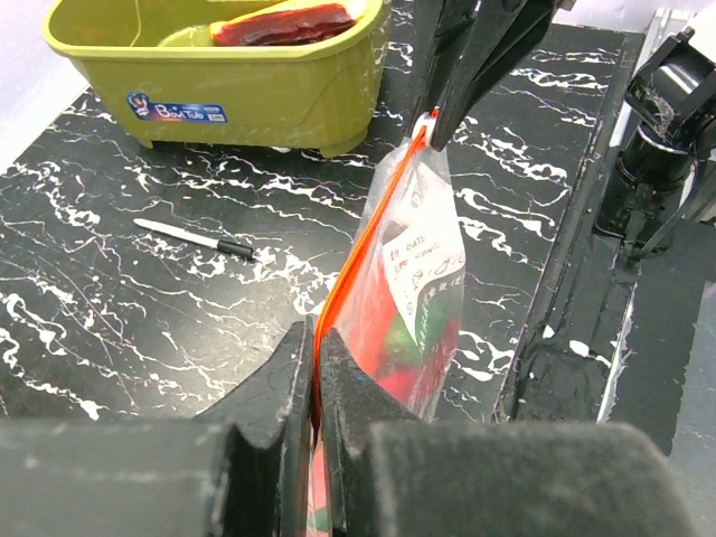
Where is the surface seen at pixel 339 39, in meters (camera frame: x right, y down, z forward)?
(-0.017, -0.208, 0.440)

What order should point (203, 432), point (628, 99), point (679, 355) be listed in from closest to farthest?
1. point (203, 432)
2. point (679, 355)
3. point (628, 99)

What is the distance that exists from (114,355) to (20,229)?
0.244 metres

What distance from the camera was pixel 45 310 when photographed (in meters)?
0.511

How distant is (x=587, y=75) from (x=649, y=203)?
21.4cm

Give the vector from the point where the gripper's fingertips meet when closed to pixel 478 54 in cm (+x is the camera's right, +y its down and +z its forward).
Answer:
(6.5, -11.3, 6.6)

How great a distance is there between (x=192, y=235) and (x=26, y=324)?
207 mm

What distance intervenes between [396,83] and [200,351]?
1.411 feet

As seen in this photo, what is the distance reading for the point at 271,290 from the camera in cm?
50.3

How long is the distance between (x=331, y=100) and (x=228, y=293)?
23.0 centimetres

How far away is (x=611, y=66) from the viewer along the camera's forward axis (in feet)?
2.079

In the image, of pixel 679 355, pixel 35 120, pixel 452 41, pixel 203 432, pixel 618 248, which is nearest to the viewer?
pixel 203 432

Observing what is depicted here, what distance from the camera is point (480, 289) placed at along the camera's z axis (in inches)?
19.14

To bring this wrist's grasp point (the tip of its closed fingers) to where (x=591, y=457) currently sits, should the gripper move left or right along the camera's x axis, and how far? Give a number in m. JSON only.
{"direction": "right", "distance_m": 0.029}

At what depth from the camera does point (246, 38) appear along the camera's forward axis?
64.6 centimetres

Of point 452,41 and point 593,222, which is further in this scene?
point 593,222

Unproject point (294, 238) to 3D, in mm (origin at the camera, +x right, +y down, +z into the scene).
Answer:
(-71, -33, 534)

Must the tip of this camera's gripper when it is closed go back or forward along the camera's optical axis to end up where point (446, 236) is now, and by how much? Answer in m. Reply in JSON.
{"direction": "forward", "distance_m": 0.123}

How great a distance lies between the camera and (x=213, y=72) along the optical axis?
1.563 feet

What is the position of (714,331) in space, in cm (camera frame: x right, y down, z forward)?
(31.6, 5.6, 45.0)

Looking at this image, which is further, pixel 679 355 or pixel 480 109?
pixel 480 109

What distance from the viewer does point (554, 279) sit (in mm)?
488

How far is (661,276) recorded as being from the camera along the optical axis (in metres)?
0.478

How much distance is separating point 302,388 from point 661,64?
1.565ft

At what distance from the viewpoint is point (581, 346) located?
452 millimetres

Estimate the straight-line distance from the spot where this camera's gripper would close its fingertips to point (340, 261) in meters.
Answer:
0.368

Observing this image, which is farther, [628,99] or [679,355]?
[628,99]
